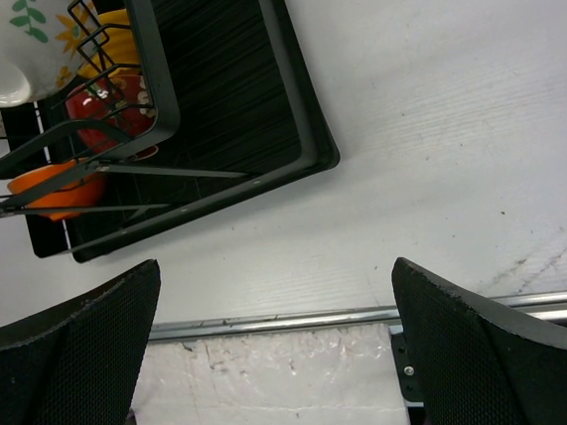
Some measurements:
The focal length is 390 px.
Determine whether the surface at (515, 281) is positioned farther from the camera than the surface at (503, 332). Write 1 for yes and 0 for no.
1
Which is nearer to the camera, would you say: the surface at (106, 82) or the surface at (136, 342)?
The surface at (136, 342) is the nearer one.
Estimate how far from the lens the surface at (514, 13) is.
It's roughly 359mm from the lens.
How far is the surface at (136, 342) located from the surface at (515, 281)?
Somewhere around 361mm.
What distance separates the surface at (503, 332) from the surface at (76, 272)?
Close to 668mm.
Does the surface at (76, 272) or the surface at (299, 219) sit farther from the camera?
The surface at (76, 272).
